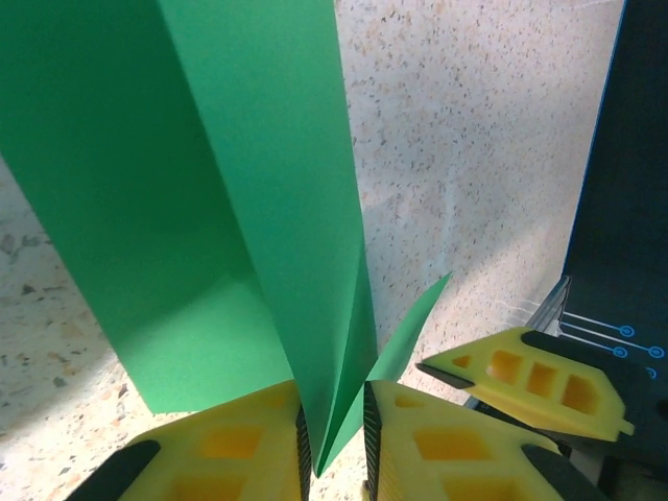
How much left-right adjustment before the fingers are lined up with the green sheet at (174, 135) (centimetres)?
Close to 3.7 centimetres to the left.

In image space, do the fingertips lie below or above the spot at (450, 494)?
The fingertips appear above the spot at (450, 494) in the picture.

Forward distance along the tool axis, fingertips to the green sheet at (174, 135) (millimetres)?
Roughly 24 millimetres ahead of the tips.

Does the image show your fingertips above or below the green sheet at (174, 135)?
The fingertips appear below the green sheet at (174, 135) in the image.

